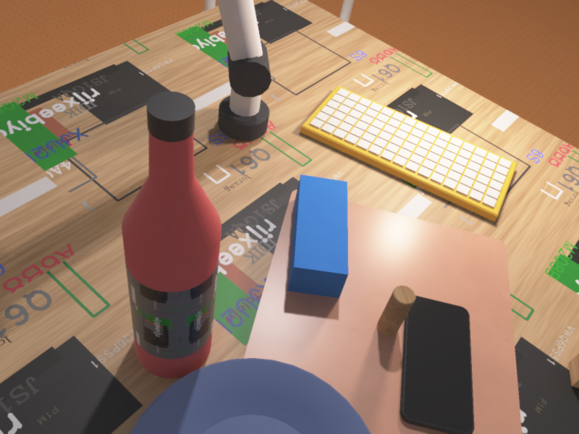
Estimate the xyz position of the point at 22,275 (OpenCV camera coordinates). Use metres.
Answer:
(-0.285, 0.063, 0.600)

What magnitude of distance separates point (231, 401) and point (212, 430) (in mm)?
30

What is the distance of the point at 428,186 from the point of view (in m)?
0.776

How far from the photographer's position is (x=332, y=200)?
0.677 metres

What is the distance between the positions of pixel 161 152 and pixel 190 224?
0.064 m

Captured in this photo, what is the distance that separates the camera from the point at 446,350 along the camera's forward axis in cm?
60.5

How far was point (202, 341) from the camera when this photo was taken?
0.523m

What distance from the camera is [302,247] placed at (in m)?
0.622

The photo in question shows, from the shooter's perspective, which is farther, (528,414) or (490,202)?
(490,202)

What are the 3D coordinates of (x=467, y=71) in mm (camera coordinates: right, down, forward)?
(771, -633, 2436)

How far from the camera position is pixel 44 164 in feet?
2.334

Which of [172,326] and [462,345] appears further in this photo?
[462,345]

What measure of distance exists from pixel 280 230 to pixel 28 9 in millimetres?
2061

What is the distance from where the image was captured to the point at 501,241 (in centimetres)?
73.8

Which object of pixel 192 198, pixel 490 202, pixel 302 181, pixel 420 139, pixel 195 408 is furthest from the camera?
pixel 420 139

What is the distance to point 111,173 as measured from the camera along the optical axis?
2.354ft

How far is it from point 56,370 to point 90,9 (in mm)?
2140

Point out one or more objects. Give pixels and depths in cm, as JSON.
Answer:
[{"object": "keyboard", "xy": [412, 151], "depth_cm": 81.5}, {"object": "block", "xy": [319, 237], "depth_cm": 63.5}, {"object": "phone", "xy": [437, 367], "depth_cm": 58.9}, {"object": "bottle", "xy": [171, 247], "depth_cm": 40.6}]
